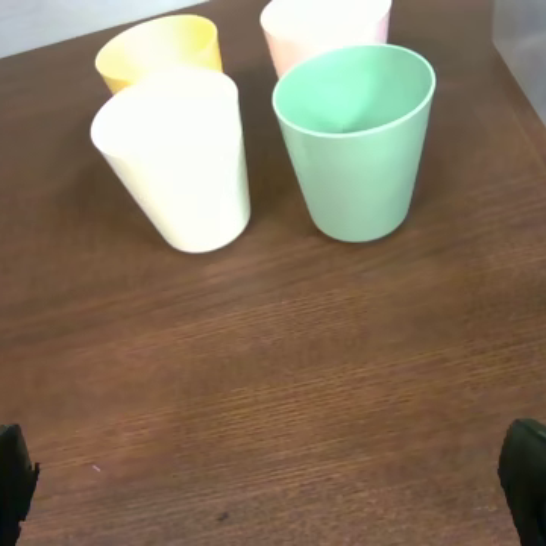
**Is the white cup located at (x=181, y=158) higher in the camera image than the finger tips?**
yes

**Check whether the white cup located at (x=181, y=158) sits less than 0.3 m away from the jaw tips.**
yes

